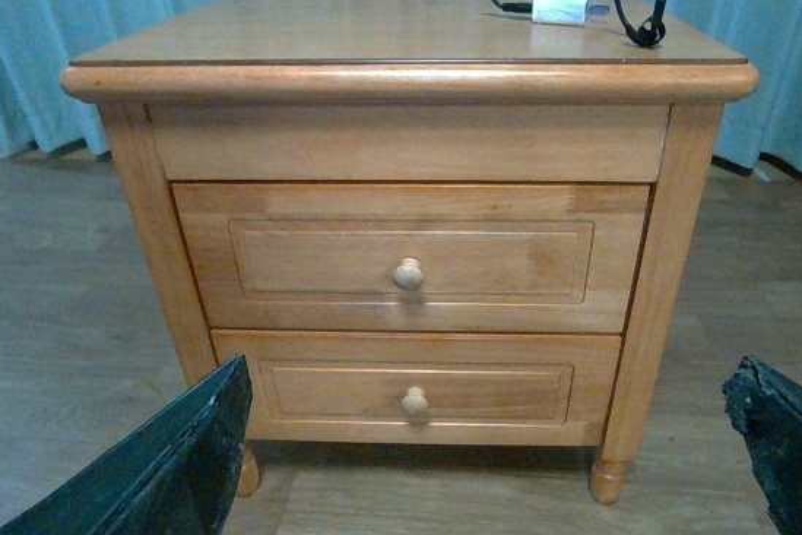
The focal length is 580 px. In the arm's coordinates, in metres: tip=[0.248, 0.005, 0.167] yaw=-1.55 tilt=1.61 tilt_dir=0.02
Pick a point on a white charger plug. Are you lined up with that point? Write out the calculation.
White charger plug: pixel (564, 9)
Spot straight below the gripper: below the picture
Offset right in the picture ≈ 0.097 m
Offset up in the picture ≈ 0.428 m
Picture right, in the arm's axes = (cos(yaw), sin(yaw)) = (cos(-1.55), sin(-1.55)) = (0.021, -1.000)
Picture up, in the arm's axes = (-sin(yaw), cos(yaw)) = (1.000, 0.021)
Move = offset right * picture right + offset up * picture up = 0.097 * (0.021, -1.000) + 0.428 * (1.000, 0.021) = (0.430, -0.088) m
New position = tip + move = (0.248, 0.005) + (0.430, -0.088) = (0.678, -0.083) m
Distance to move = sqrt(0.430^2 + (-0.088)^2) = 0.439 m
Lined up (within 0.02 m)? 0.439 >= 0.02, so no
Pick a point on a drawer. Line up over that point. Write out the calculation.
Drawer: pixel (411, 256)
Spot straight below the gripper: below the picture
Offset right in the picture ≈ -0.033 m
Offset up in the picture ≈ 0.333 m
Picture right, in the arm's axes = (cos(yaw), sin(yaw)) = (cos(-1.55), sin(-1.55)) = (0.021, -1.000)
Picture up, in the arm's axes = (-sin(yaw), cos(yaw)) = (1.000, 0.021)
Move = offset right * picture right + offset up * picture up = -0.033 * (0.021, -1.000) + 0.333 * (1.000, 0.021) = (0.332, 0.040) m
New position = tip + move = (0.248, 0.005) + (0.332, 0.040) = (0.580, 0.045) m
Distance to move = sqrt(0.332^2 + 0.040^2) = 0.334 m
Lined up already (within 0.02 m)? 0.334 >= 0.02, so no
